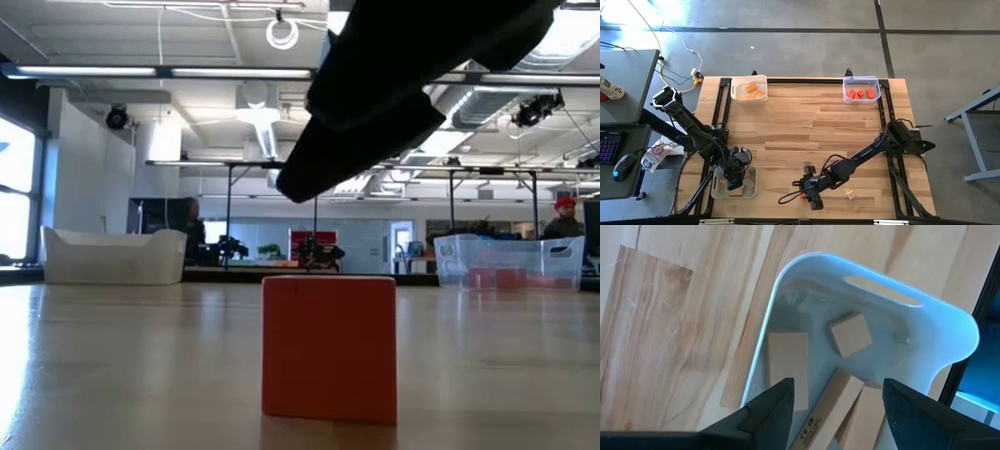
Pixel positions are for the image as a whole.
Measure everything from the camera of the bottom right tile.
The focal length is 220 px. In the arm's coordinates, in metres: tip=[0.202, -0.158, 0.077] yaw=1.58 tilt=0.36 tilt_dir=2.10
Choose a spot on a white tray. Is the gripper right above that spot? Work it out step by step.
White tray: at (951, 328)
Where the gripper would land: (807, 360)
Offset right in the picture ≈ 0.091 m
Offset up in the picture ≈ 0.026 m
Picture right, in the arm's axes = (cos(yaw), sin(yaw)) = (cos(1.58), sin(1.58)) = (-0.009, 1.000)
Picture up, in the arm's axes = (-sin(yaw), cos(yaw)) = (-1.000, -0.009)
Move = offset right * picture right + offset up * picture up = 0.091 * (-0.009, 1.000) + 0.026 * (-1.000, -0.009) = (-0.027, 0.091) m
Target = tip + move = (0.202, -0.158) + (-0.027, 0.091) = (0.175, -0.067) m
Distance to move = sqrt((-0.027)^2 + 0.091^2) = 0.095 m
Lined up (within 0.02 m)? 0.095 >= 0.02, so no
